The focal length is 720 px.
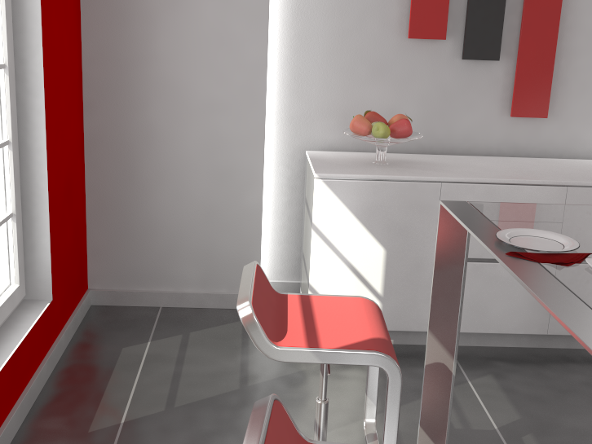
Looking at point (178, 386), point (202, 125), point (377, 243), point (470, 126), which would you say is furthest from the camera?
point (470, 126)

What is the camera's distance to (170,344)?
357 cm

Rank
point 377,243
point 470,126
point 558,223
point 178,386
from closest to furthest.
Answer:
point 558,223
point 178,386
point 377,243
point 470,126

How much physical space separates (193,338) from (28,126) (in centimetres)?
132

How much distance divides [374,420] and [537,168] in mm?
1924

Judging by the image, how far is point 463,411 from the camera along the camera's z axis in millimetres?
3089

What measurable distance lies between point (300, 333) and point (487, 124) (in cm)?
248

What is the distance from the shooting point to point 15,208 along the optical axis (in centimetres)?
302

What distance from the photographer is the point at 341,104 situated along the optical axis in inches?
157

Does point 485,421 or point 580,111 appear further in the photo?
point 580,111

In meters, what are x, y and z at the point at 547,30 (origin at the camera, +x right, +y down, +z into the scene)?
(1.34, -1.02, 3.88)

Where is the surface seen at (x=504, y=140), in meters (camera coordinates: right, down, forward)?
(1.17, -0.46, 4.09)

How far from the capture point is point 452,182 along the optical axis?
3448 millimetres

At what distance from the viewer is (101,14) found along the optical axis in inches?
141

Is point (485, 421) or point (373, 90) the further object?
point (373, 90)

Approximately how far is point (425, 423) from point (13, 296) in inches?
69.2

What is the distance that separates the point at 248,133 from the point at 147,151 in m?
0.54

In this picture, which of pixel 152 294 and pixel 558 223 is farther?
pixel 152 294

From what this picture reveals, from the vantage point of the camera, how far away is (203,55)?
3.67 metres

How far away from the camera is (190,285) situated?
158 inches

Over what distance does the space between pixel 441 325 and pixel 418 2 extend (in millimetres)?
1976

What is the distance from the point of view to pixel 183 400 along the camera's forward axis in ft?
10.0

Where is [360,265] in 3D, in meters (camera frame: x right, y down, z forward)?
(0.31, 0.21, 3.52)
